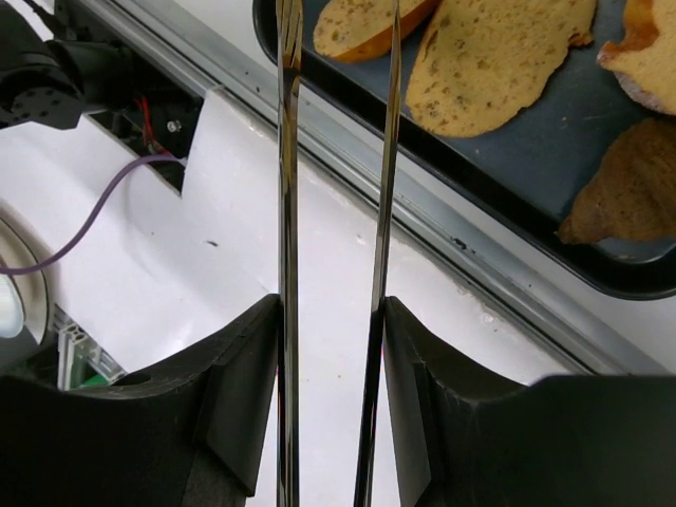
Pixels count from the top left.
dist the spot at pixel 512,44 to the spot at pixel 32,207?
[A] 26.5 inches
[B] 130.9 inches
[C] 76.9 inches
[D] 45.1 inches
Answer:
A
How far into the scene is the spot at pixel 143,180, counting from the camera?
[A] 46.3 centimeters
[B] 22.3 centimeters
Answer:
A
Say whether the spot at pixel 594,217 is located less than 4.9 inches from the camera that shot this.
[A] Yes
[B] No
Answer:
B
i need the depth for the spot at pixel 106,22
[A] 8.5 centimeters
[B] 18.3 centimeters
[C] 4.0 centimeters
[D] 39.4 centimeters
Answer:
D
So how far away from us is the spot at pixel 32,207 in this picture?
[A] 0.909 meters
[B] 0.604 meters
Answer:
B
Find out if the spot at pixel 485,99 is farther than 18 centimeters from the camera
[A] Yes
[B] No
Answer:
A
